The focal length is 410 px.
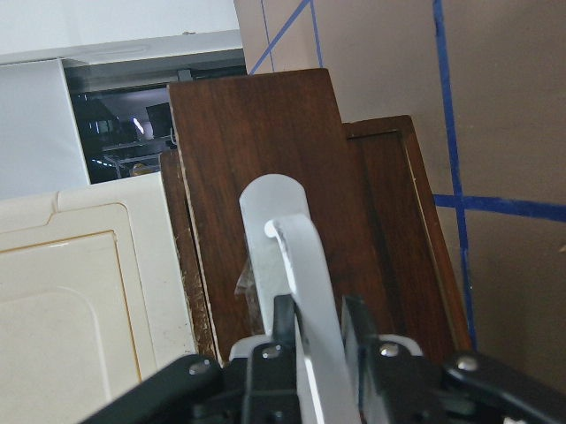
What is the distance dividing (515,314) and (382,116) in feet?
0.669

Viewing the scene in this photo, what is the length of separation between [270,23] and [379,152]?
0.447 m

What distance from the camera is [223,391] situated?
0.337ft

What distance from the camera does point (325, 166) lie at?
0.235m

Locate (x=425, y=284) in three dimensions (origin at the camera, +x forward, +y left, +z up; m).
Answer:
(0.322, -0.106, -0.058)

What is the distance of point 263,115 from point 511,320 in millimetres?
213

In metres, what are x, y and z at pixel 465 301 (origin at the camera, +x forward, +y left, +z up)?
(0.320, -0.136, -0.071)

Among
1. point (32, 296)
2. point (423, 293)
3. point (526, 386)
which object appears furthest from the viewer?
point (423, 293)

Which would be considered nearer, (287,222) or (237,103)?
(287,222)

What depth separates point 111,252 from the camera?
0.952 feet

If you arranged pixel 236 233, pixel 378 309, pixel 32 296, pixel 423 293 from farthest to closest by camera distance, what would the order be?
pixel 423 293 → pixel 32 296 → pixel 378 309 → pixel 236 233

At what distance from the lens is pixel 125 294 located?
0.288 metres

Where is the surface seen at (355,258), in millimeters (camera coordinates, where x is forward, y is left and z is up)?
(236, -37, -27)

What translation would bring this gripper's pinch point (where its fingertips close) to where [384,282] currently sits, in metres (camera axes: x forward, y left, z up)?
(0.158, -0.061, -0.017)

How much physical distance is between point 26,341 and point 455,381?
28.0cm

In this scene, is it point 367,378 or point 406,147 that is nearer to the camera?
point 367,378

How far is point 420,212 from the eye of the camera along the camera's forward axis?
330 mm

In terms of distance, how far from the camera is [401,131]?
336 millimetres

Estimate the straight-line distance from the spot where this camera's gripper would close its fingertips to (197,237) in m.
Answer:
0.088

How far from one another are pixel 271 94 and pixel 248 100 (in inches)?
0.54

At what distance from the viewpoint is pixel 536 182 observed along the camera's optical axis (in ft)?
0.771

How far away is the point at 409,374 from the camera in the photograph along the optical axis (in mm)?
95

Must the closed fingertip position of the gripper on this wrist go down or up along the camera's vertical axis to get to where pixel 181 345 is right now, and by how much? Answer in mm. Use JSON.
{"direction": "down", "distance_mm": 56}

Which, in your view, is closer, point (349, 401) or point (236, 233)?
point (349, 401)

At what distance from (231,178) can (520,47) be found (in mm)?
173

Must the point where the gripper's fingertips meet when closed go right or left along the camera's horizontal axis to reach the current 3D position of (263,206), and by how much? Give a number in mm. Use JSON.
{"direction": "left", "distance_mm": 24}

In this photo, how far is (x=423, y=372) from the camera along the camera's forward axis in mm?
104
